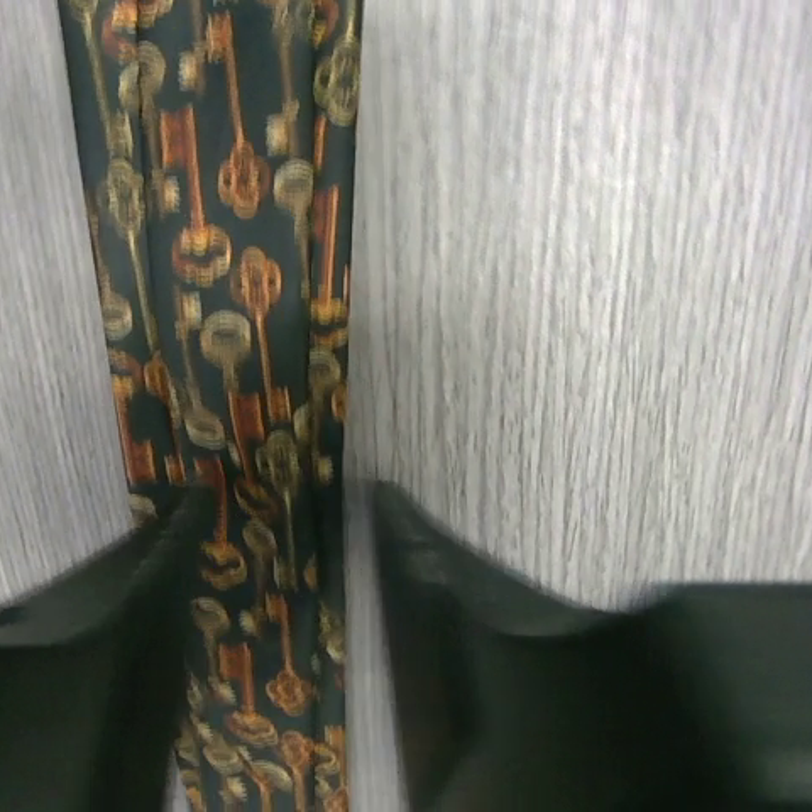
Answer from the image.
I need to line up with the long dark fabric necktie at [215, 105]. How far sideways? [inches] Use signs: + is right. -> -0.5
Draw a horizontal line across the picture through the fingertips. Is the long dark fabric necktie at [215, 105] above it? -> yes
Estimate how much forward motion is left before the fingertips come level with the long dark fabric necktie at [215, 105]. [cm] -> 4.0
